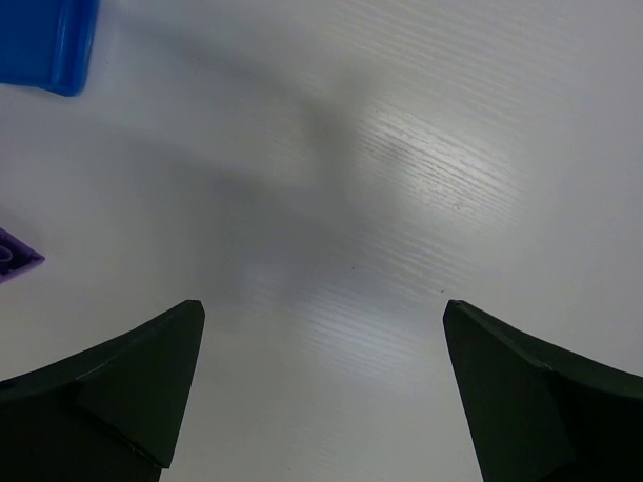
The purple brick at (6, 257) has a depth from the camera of 9 in.
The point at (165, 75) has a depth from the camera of 8 in.
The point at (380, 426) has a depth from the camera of 10 in.
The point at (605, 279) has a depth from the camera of 9 in.
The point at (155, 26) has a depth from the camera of 8 in.
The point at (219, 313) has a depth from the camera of 9 in.
